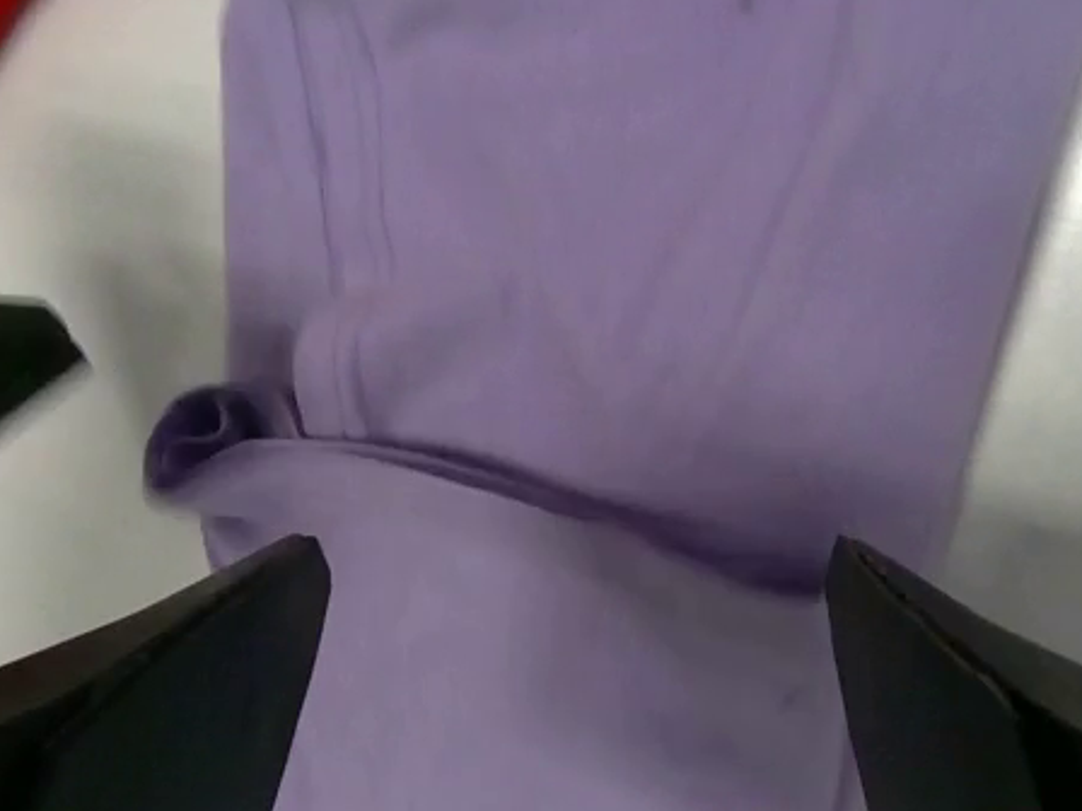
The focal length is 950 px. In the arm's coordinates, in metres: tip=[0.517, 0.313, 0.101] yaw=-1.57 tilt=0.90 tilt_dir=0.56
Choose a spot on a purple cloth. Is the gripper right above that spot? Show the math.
Purple cloth: pixel (641, 167)
Where the gripper would land: (784, 483)
Error right in the picture ≈ -0.037 m
Error up in the picture ≈ 0.071 m
Picture right, in the arm's axes = (cos(yaw), sin(yaw)) = (cos(-1.57), sin(-1.57)) = (0.001, -1.000)
Picture up, in the arm's axes = (-sin(yaw), cos(yaw)) = (1.000, 0.001)
Move = error right * picture right + error up * picture up = -0.037 * (0.001, -1.000) + 0.071 * (1.000, 0.001) = (0.071, 0.037) m
New position = tip + move = (0.517, 0.313) + (0.071, 0.037) = (0.588, 0.350) m
Length of the move = sqrt(0.071^2 + 0.037^2) = 0.080 m
Lined up (within 0.02 m)? 0.080 >= 0.02, so no
